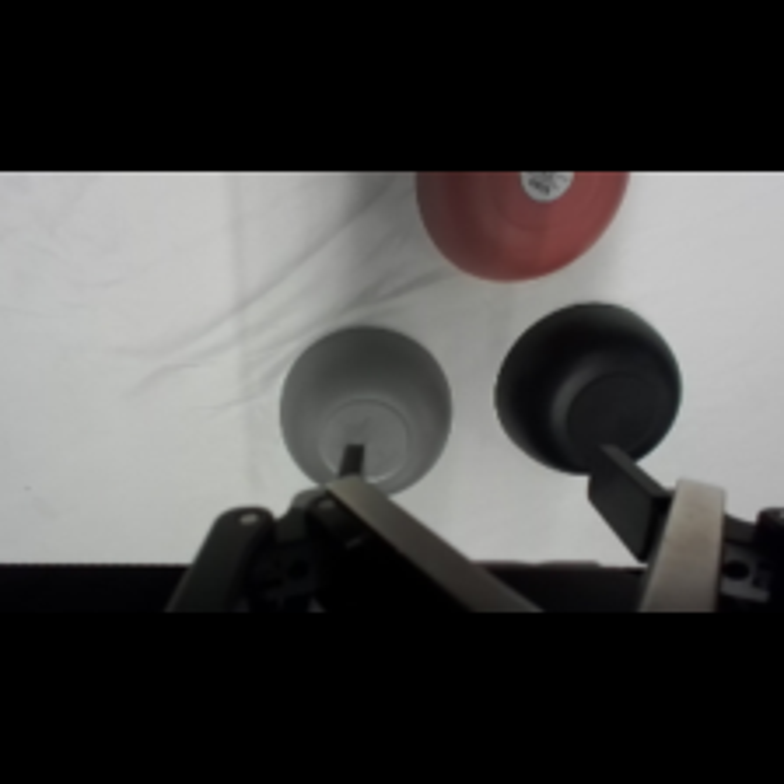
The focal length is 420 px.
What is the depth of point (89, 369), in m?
0.409
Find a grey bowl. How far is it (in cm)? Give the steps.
Position in the image: (365, 407)
Opposite edges: (281, 395), (451, 419)
Size in the image = sqrt((451 - 281)**2 + (419 - 395)**2) = 172 px
True size ~ 16.4 cm
Depth = focal length * true size / size in the image = 420 * 16.4 / 172 = 40.0 cm
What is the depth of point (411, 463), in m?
0.399
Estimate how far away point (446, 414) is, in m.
0.410
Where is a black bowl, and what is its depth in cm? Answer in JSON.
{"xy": [586, 390], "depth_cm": 38.5}
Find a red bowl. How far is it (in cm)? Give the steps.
Position in the image: (519, 215)
Opposite edges: (425, 227), (607, 227)
Size in the image = 607 - 425 = 182 px
True size ~ 15.4 cm
Depth = focal length * true size / size in the image = 420 * 15.4 / 182 = 35.5 cm
